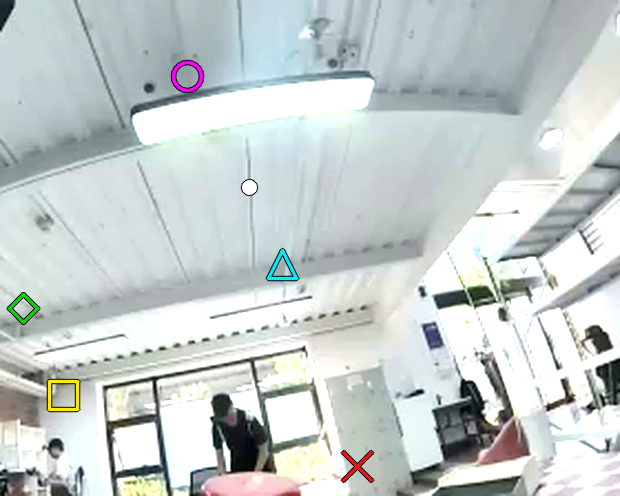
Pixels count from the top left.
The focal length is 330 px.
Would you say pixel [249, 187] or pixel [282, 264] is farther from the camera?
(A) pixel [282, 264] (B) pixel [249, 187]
A
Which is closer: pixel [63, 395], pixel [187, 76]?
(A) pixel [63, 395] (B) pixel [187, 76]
B
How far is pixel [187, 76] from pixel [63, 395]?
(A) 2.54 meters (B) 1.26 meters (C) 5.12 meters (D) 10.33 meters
C
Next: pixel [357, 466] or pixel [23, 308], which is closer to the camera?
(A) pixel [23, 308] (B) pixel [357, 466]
A
